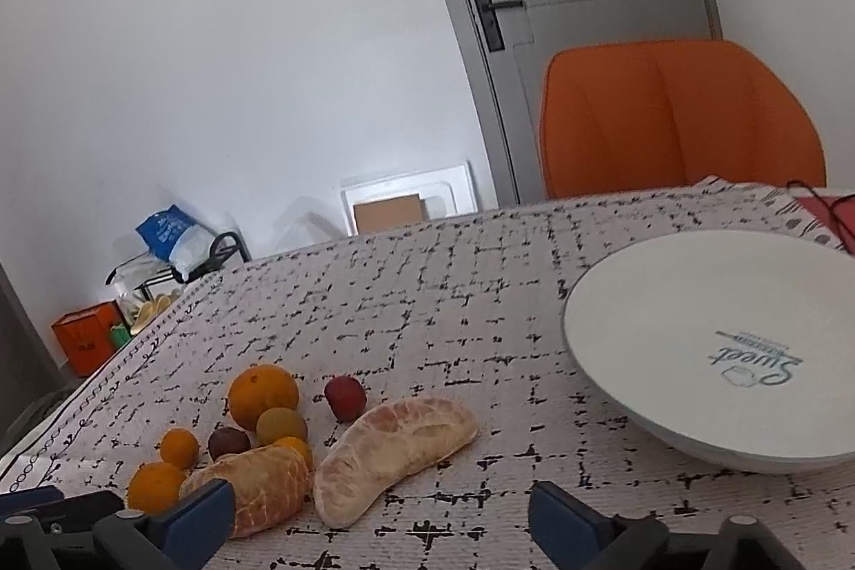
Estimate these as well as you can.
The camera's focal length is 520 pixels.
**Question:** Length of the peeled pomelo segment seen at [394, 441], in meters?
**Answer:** 0.085

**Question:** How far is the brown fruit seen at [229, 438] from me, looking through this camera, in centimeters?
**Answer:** 28.0

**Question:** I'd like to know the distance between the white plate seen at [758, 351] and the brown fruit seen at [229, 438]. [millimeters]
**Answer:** 298

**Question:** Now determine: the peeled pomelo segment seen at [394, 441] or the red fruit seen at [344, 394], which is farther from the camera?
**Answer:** red fruit

